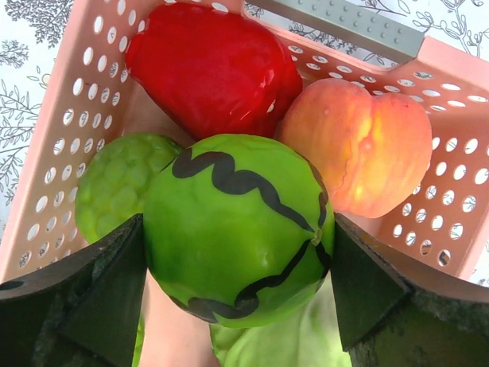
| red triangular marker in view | no |
| pale cabbage position in the image | 274,347 |
| pixel of the red fruit | 215,64 |
